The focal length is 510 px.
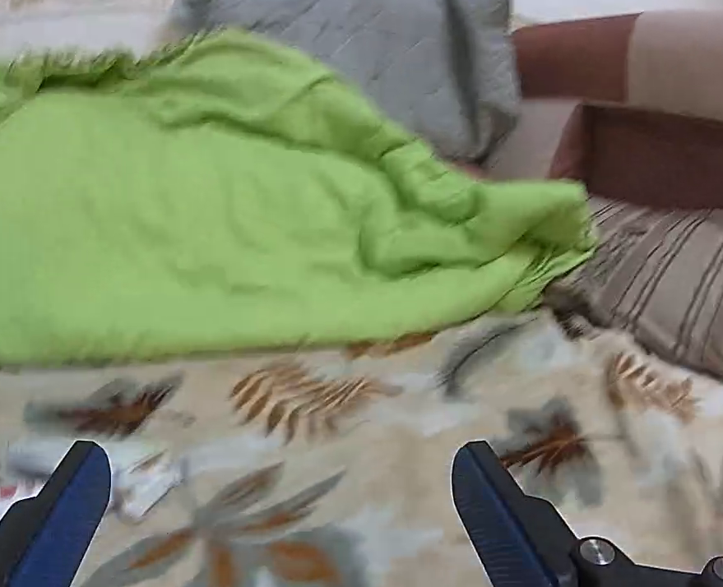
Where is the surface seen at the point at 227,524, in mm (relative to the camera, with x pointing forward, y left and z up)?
(272, 77, -138)

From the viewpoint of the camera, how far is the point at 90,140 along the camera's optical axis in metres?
0.580

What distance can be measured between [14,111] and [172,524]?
60.2 centimetres

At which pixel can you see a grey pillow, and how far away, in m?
(366,28), 0.835 m

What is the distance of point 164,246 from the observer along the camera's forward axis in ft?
1.821

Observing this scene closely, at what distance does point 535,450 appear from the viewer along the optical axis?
36.9 centimetres

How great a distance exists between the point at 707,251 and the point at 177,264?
2.331 feet

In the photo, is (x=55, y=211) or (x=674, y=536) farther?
(x=55, y=211)

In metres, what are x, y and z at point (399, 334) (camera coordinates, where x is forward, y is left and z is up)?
(0.578, -0.044, -0.046)

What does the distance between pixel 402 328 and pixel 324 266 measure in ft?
0.444

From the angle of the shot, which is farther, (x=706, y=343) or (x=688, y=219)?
(x=688, y=219)

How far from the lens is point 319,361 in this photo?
50.7 cm

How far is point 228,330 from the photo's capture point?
0.506 meters

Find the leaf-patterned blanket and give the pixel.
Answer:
[285,577]

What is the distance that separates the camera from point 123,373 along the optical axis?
0.445m

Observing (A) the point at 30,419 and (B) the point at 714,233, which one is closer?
(A) the point at 30,419

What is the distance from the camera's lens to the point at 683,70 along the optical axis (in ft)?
2.184

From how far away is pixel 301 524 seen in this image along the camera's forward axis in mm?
279

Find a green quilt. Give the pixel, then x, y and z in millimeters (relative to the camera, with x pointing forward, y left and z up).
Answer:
(138, 224), at (551, 260, 83)

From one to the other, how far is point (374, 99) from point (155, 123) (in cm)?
38.3
